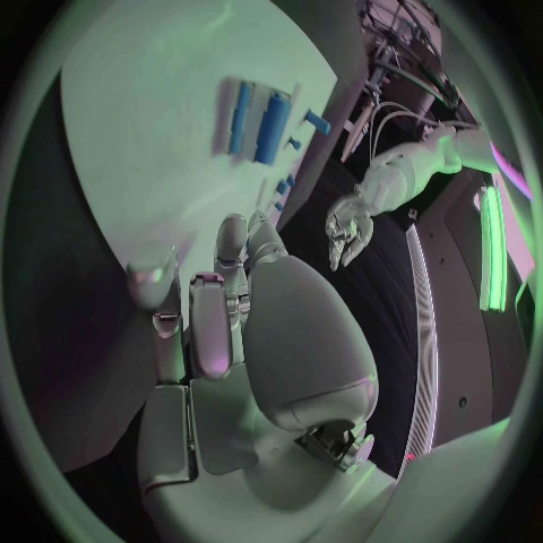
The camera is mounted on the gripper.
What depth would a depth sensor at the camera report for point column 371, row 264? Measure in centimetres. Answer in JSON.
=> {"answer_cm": 142.4}
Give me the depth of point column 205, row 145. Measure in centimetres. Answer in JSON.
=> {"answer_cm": 10.4}
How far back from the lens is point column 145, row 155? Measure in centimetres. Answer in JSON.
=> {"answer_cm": 6.7}
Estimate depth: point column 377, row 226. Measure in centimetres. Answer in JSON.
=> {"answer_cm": 171.4}
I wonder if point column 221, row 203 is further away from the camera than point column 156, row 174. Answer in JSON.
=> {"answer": true}
